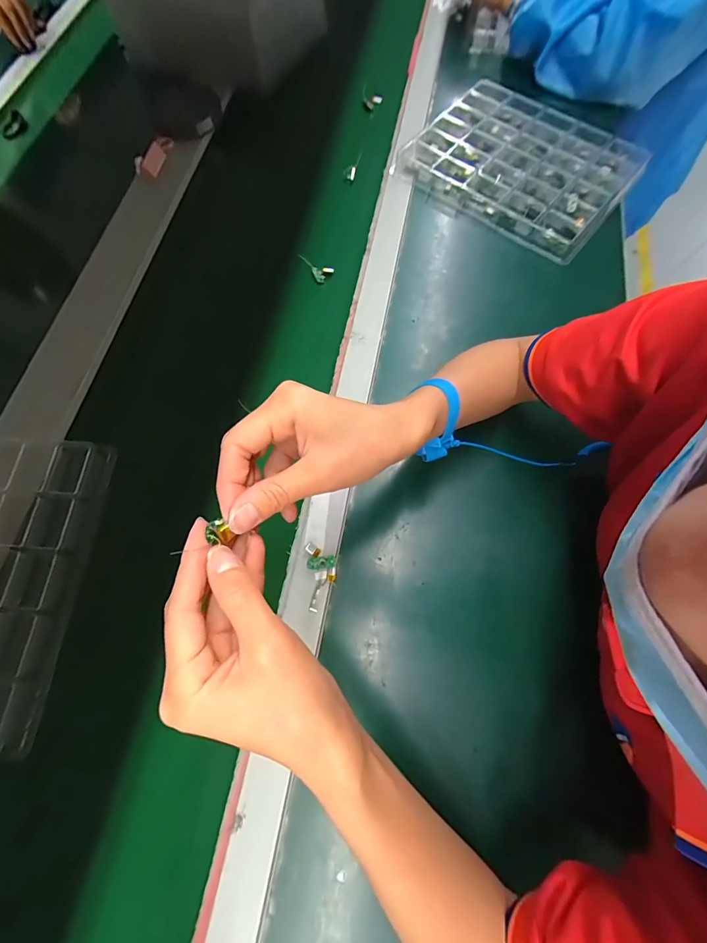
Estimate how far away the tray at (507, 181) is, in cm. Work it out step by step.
Endpoints: (428, 124), (610, 214)
Physical size: about 31.2 cm
Size in the image = sqrt((610 - 428)^2 + (214 - 124)^2) = 203 px
Focal length: about 380 px
Distance from the camera = focal length * physical size / size in the image = 380 * 31.2 / 203 = 58.4 cm
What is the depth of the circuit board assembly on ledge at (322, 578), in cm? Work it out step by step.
Endpoints: (312, 543), (316, 613)
Physical size: about 7.0 cm
Size in the image = sqrt((316 - 312)^2 + (613 - 543)^2) = 70 px
Distance from the camera = focal length * physical size / size in the image = 380 * 7.0 / 70 = 38.0 cm
